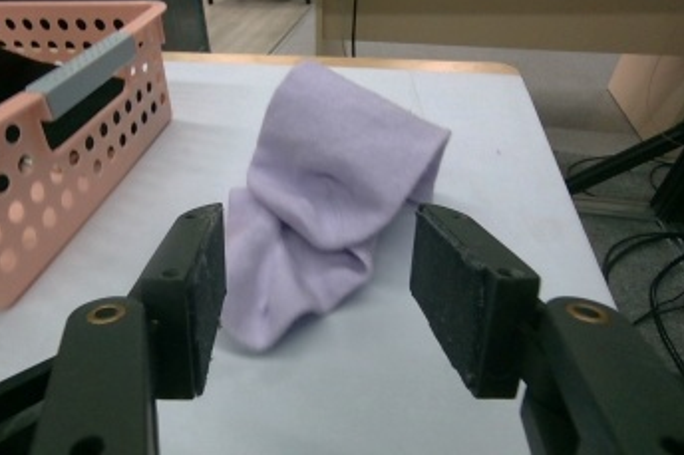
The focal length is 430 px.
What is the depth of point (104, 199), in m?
0.261
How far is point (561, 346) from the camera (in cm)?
6.1
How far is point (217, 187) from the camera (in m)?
0.264
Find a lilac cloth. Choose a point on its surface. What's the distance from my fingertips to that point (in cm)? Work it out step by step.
Where the fingertips would meet: at (319, 241), depth ~ 11.2 cm
Lilac cloth: at (323, 201), depth ~ 20.4 cm
Ahead = object depth - fingertip depth = 20.4 - 11.2 = 9.2 cm
Right of the fingertips ~ 0.9 cm
Down from the fingertips ~ -1.3 cm
Straight-line distance = sqrt(ahead**2 + right**2 + down**2) = sqrt(9.2**2 + 0.9**2 + (-1.3)**2) = 9.3 cm
